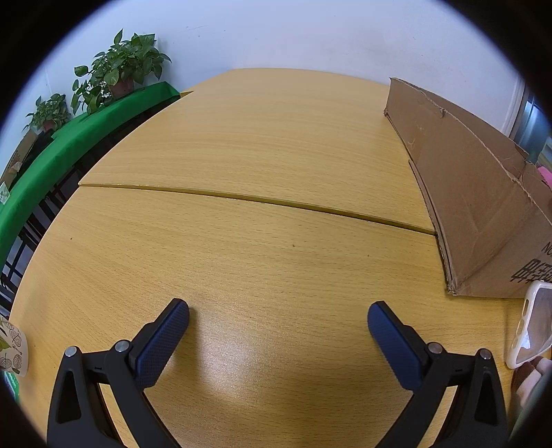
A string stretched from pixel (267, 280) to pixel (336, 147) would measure 16 cm.
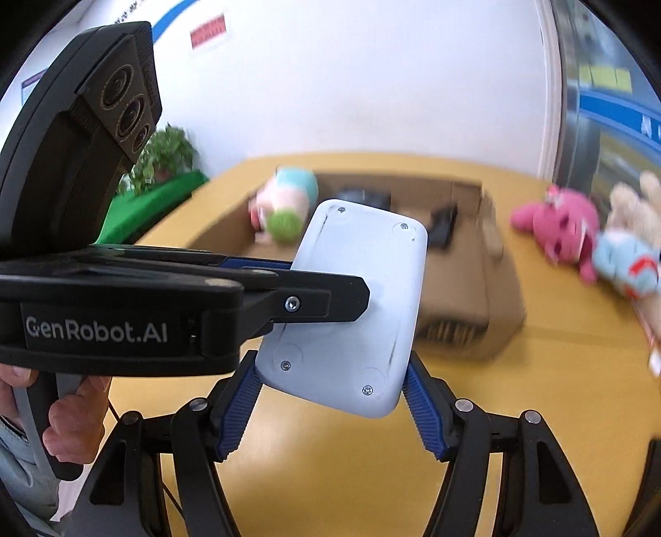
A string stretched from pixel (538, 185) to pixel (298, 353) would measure 100 cm.
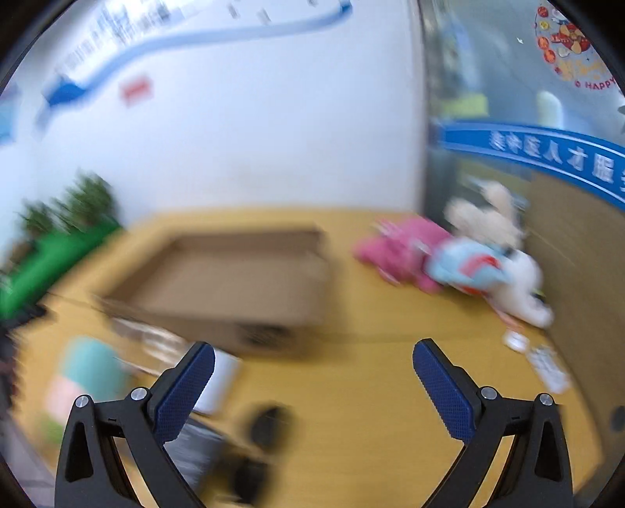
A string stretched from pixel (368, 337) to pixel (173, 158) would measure 122 cm.
